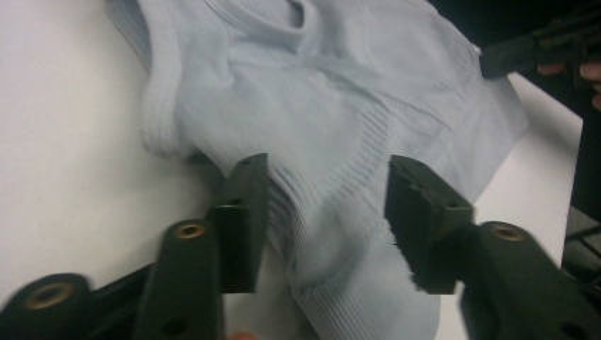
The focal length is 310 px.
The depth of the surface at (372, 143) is 7.1 inches.
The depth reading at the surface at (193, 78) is 6.4 inches.
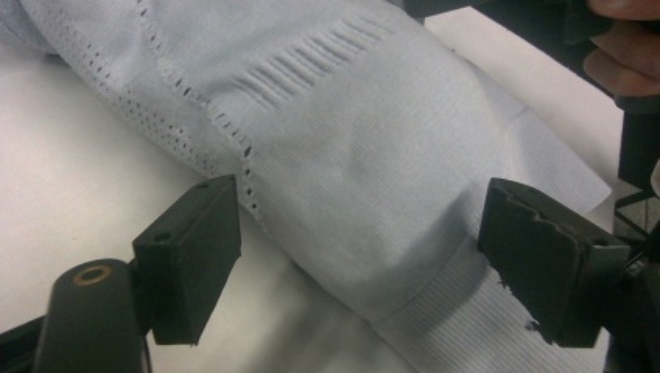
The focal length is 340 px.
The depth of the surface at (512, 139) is 4.8 inches.
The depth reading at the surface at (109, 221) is 5.2 inches.
